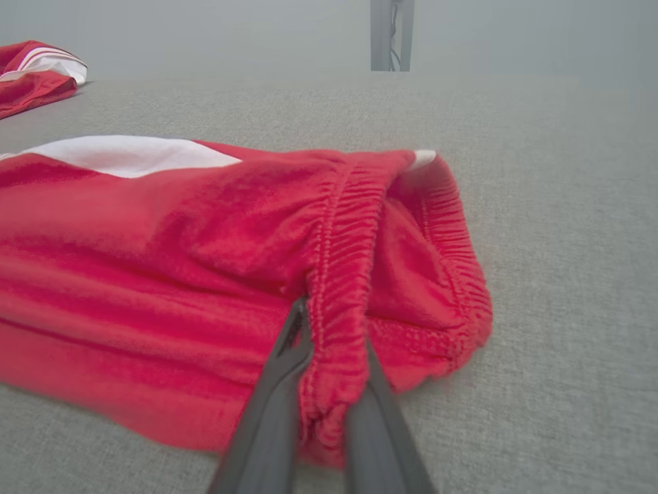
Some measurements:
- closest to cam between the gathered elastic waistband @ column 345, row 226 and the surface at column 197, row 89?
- The gathered elastic waistband @ column 345, row 226.
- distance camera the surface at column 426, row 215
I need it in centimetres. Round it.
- 13 cm.
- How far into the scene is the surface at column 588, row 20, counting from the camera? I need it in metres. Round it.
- 0.50 m.
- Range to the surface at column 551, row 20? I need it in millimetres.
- 514 mm.
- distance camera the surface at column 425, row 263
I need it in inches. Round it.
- 5 in.
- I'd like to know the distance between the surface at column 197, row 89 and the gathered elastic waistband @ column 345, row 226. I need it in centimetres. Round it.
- 31 cm.
